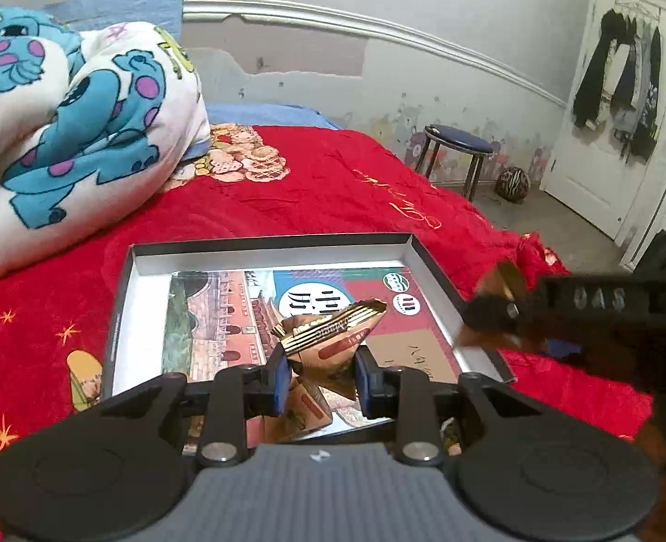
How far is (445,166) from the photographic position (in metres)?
1.786

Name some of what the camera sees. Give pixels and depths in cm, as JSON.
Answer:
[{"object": "gold snack packet", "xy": [331, 340], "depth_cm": 14.2}, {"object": "box", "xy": [270, 247], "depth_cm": 35.8}, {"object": "stool", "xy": [459, 138], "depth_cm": 124.0}, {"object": "flat picture card", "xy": [233, 317], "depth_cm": 30.5}, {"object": "red bed cover", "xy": [325, 191], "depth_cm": 52.8}, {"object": "cartoon blanket", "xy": [48, 126], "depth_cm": 28.1}]

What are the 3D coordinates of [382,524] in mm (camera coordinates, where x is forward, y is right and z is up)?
(42, 8, -39)

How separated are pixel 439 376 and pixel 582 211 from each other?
9.355ft

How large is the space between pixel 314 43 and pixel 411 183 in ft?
2.718

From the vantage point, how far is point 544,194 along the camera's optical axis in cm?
247.9

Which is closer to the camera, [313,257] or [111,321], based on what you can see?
[111,321]

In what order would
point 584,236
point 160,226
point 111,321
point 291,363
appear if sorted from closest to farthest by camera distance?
1. point 291,363
2. point 111,321
3. point 160,226
4. point 584,236

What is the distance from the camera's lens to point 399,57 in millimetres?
1270

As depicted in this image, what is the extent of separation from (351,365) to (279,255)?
242 mm

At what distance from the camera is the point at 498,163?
2063 mm

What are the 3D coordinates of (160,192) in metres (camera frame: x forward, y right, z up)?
(0.460, -0.256, 0.117)

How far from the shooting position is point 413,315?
347mm

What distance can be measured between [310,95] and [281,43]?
0.794 feet

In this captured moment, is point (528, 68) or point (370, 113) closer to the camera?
point (370, 113)

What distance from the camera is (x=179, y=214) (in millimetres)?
425

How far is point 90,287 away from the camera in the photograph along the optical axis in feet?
0.973

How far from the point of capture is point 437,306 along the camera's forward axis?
36.0 centimetres
